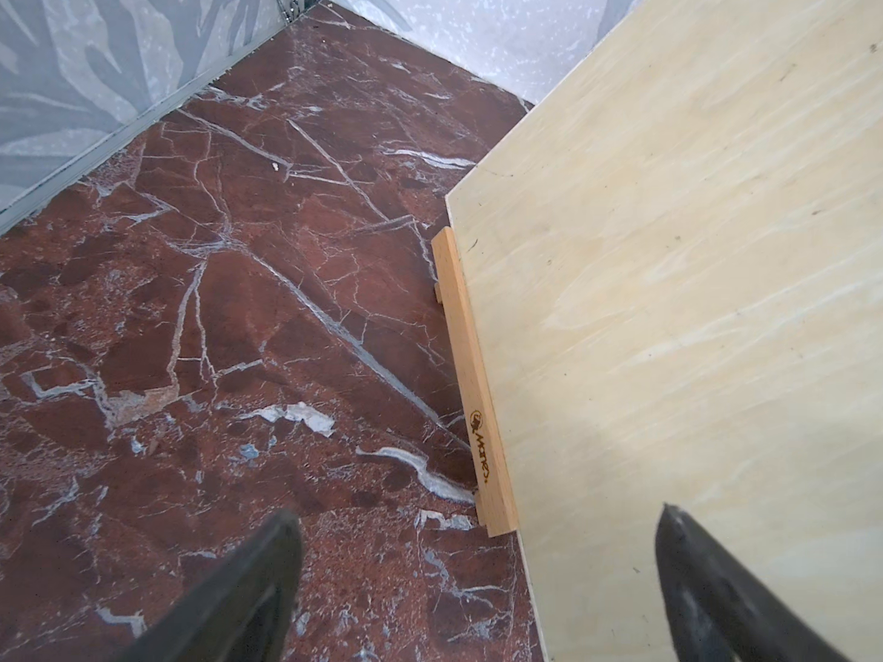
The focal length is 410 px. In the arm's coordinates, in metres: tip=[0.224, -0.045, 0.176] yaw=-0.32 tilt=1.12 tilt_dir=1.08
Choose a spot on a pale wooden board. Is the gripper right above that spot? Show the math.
Pale wooden board: pixel (496, 496)
Going straight down, the gripper lands at: (371, 575)
Error right in the image ≈ 0.056 m
Error up in the image ≈ 0.033 m
Image right, in the arm's axes = (cos(yaw), sin(yaw)) = (cos(-0.32), sin(-0.32)) = (0.949, -0.315)
Image up, in the arm's axes = (-sin(yaw), cos(yaw)) = (0.315, 0.949)
Move = error right × image right + error up × image up = 0.056 × (0.949, -0.315) + 0.033 × (0.315, 0.949) = (0.064, 0.014) m
Target = tip + move = (0.224, -0.045) + (0.064, 0.014) = (0.288, -0.031) m
Length of the move = √(0.064² + 0.014²) = 0.066 m
Lined up (within 0.02 m)? 0.066 ≥ 0.02, so no
